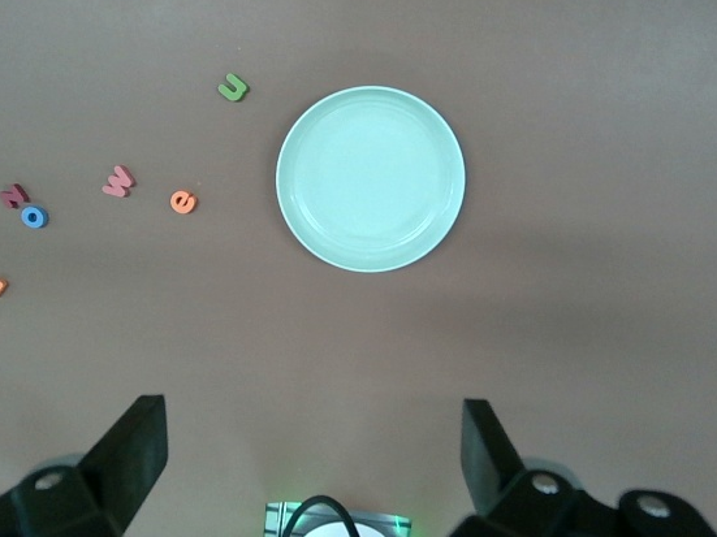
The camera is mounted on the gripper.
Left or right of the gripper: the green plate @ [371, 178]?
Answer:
right
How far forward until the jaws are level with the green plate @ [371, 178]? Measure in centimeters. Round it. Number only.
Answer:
39
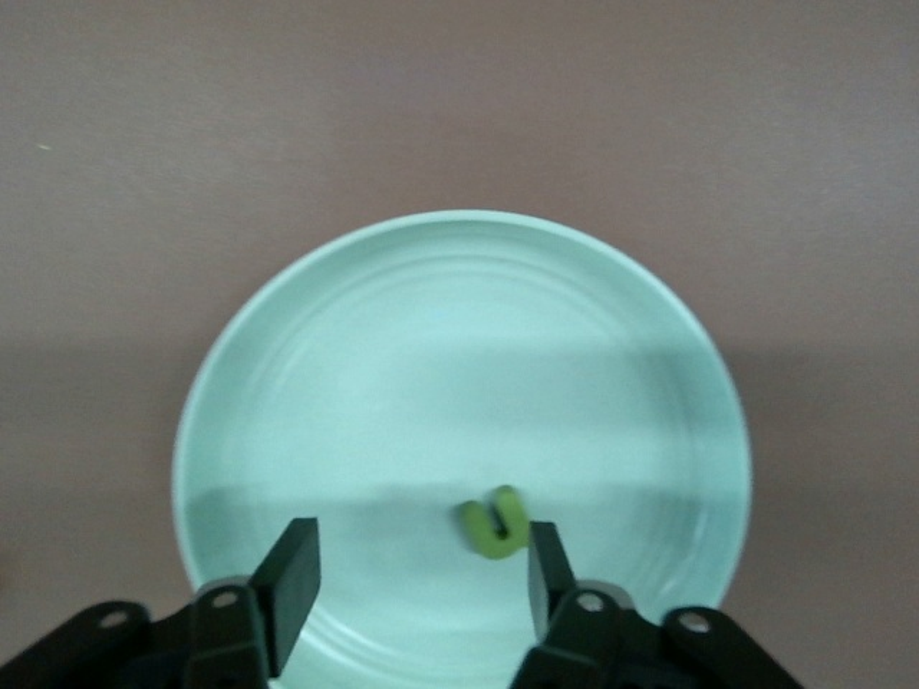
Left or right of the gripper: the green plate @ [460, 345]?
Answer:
right
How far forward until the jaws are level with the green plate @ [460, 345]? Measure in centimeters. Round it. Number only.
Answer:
4
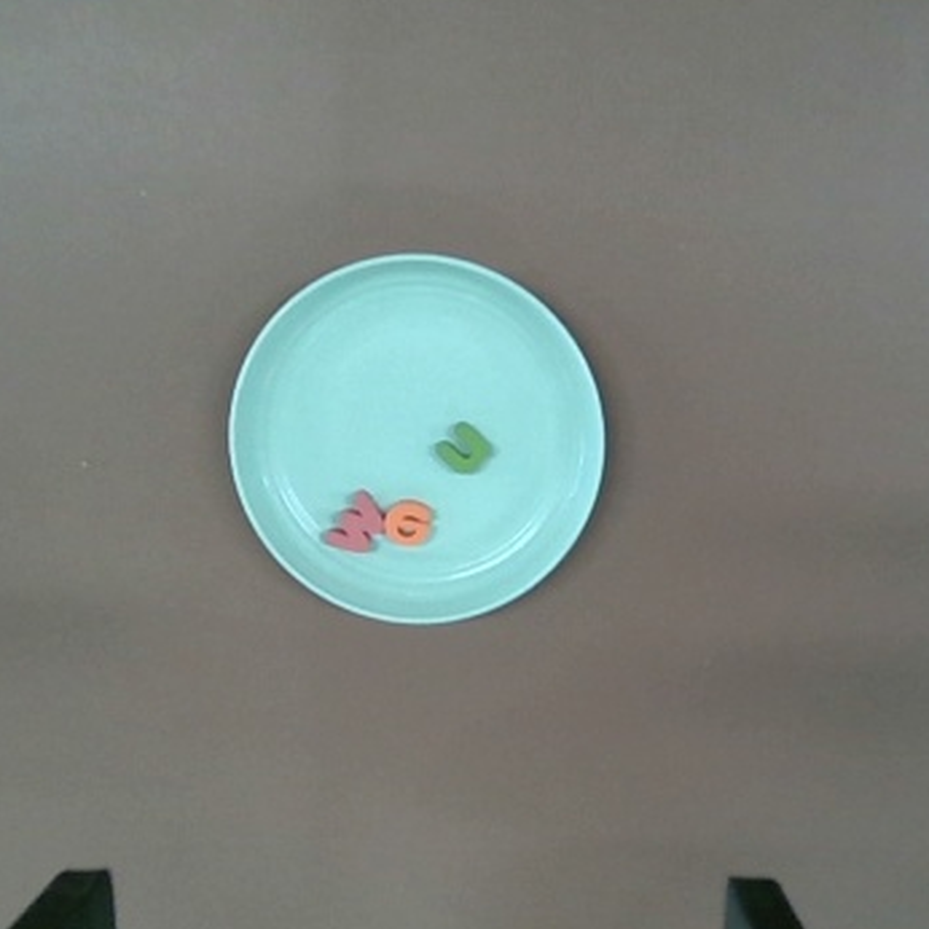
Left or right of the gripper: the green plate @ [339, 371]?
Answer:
left
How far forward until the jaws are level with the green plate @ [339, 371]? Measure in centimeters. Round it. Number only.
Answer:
41
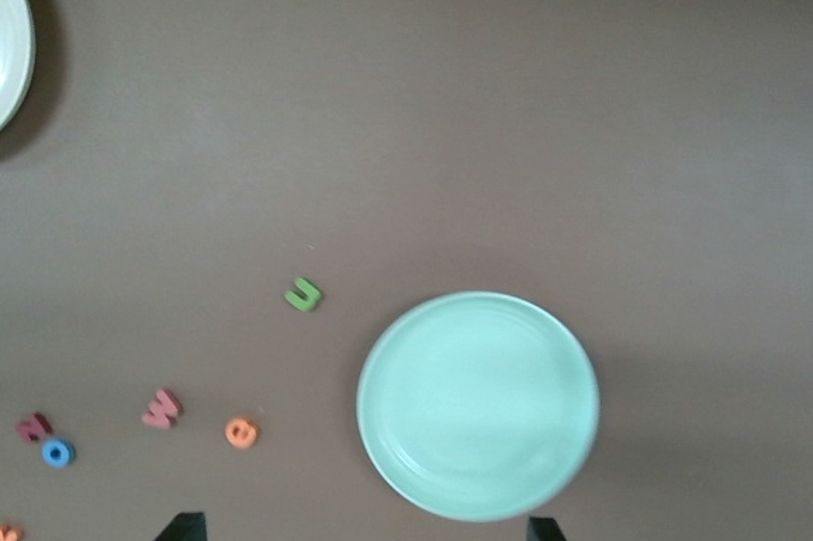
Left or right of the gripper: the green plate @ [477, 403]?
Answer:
right
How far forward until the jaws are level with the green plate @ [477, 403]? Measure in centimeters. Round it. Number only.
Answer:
31
